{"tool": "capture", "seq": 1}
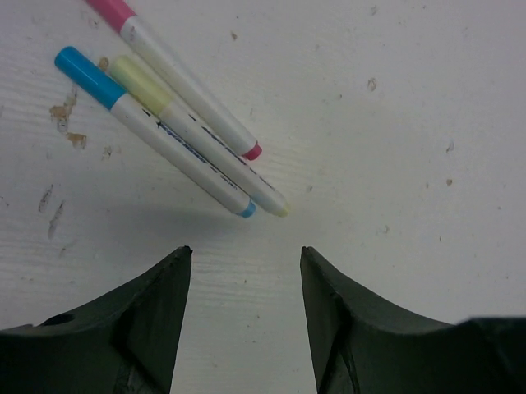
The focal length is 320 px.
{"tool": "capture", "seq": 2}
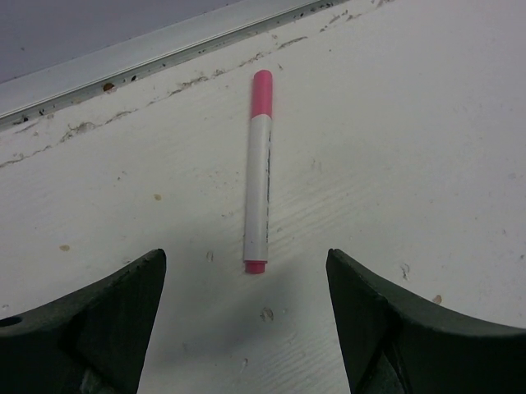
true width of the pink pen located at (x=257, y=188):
14 millimeters.
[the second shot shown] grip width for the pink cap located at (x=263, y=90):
13 millimeters.
